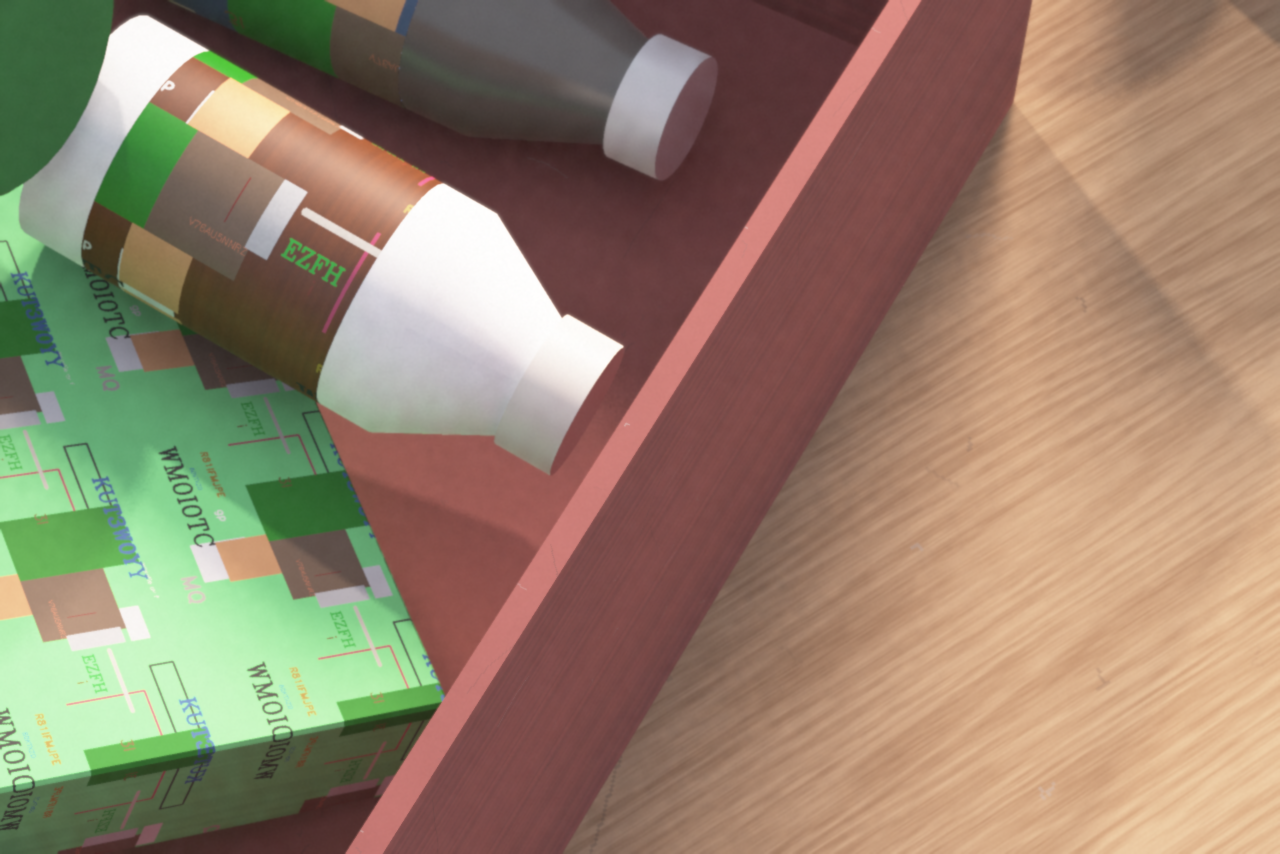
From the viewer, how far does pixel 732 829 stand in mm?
676

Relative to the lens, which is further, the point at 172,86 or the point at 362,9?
the point at 362,9

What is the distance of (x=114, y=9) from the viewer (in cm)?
77.9

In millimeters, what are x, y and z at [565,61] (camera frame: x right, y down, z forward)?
(-16, -81, 725)

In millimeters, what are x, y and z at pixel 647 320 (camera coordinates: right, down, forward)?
(2, -24, 736)

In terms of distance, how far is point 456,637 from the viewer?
0.69m

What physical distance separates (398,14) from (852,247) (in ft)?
0.40

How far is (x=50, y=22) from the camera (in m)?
0.62

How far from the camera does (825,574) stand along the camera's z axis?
0.71 m

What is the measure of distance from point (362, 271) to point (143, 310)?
0.07 metres

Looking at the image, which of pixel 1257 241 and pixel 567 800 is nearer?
pixel 567 800

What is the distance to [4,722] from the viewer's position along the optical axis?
612 millimetres

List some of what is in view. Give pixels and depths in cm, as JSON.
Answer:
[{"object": "bottle", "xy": [313, 254], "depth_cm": 64.3}]

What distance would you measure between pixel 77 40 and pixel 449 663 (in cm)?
15.3

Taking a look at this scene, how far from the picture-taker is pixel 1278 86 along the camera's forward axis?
0.78 m

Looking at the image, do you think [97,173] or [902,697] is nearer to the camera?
[97,173]

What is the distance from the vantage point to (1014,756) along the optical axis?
685 mm

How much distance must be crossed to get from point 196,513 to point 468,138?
143mm
